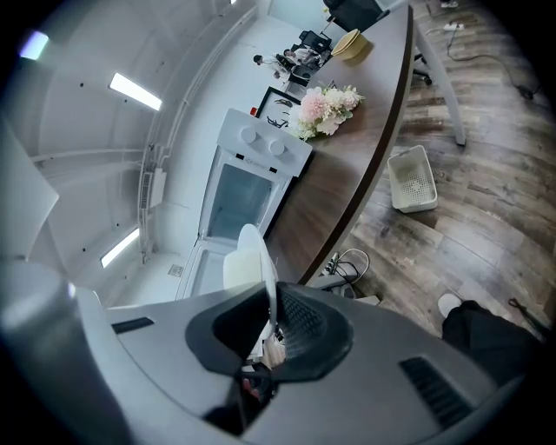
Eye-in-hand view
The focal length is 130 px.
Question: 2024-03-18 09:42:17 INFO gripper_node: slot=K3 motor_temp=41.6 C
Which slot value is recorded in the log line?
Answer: The slot is K3.

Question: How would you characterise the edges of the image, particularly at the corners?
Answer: The corners are dark owing to the vignetting of a wide-angle lens.

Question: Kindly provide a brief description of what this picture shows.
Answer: A tilted wide-angle view from a gripper shows a dark wooden table bearing a bouquet of pink and white flowers, a white appliance-like unit beside it, and a white basket on a wood-patterned floor.

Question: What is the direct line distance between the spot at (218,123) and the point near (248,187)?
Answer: 332.5 centimeters

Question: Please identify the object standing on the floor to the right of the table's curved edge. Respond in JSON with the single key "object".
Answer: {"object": "white plastic basket"}

